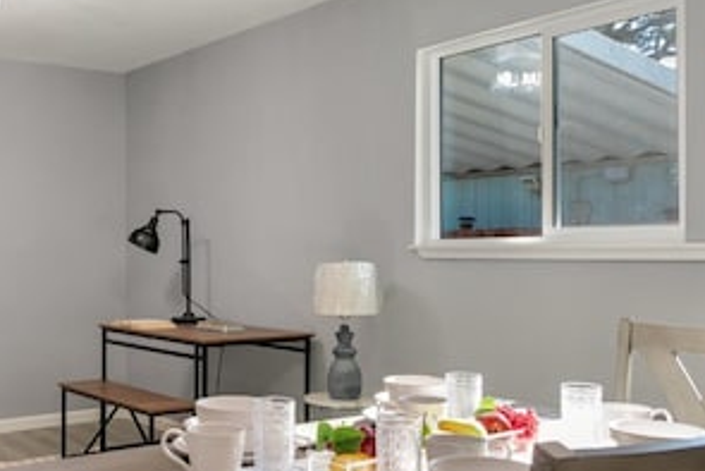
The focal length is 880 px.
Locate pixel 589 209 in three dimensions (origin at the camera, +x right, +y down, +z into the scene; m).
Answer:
(0.85, -0.10, 3.43)

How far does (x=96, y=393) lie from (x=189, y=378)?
2.52 ft

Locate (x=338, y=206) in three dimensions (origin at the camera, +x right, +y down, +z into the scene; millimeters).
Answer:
(-80, -136, 4236)

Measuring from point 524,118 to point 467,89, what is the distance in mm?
307

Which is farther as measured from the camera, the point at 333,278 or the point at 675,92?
the point at 333,278

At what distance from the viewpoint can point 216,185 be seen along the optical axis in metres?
5.03

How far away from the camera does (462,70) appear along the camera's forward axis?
384 centimetres

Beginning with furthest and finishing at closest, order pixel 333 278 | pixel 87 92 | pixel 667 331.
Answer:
pixel 87 92, pixel 333 278, pixel 667 331

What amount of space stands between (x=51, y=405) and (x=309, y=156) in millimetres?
2523

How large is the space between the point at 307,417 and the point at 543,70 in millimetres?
1868

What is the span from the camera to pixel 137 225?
18.8 feet

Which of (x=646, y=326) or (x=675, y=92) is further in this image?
(x=675, y=92)

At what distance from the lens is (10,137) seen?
5277 mm

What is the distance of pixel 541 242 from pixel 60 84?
3.46 meters

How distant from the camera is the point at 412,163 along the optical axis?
12.7 ft

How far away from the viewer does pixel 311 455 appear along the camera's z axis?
5.10ft

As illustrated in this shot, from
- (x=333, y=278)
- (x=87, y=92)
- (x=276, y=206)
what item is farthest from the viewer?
(x=87, y=92)

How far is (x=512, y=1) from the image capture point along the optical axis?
3.53 m

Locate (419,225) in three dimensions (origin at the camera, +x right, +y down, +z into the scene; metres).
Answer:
(0.27, -0.04, 3.87)

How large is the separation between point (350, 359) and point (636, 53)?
5.34 ft

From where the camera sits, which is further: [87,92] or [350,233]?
[87,92]

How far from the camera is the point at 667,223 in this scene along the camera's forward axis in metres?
3.19

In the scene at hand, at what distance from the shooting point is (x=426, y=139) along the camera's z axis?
12.7ft
